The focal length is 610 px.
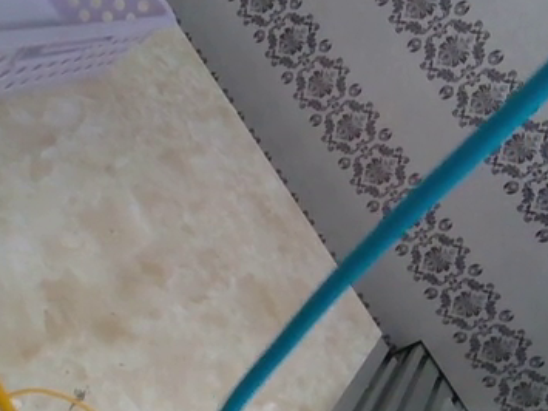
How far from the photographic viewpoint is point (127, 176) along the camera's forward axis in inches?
18.06

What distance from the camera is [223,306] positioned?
0.46m

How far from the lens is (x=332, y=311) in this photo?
0.59m

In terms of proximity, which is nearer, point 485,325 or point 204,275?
point 204,275

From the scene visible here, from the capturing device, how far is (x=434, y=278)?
0.70 metres

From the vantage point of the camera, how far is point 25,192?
36.8cm

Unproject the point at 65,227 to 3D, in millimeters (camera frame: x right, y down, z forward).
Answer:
(-133, 14, 379)

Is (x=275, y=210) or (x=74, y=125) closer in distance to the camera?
(x=74, y=125)

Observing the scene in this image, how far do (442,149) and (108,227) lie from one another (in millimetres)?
397

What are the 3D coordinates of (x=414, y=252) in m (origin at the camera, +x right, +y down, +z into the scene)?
(0.158, 0.054, 0.702)

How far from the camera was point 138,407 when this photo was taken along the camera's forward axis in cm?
34.4

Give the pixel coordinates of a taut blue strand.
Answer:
(429, 187)

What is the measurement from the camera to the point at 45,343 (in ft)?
1.04

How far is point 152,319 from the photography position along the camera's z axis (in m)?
0.39

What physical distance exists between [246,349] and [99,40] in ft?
0.79

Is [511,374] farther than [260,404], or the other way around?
[511,374]

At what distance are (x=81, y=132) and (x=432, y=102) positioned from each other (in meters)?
0.38

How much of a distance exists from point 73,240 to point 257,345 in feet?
0.56
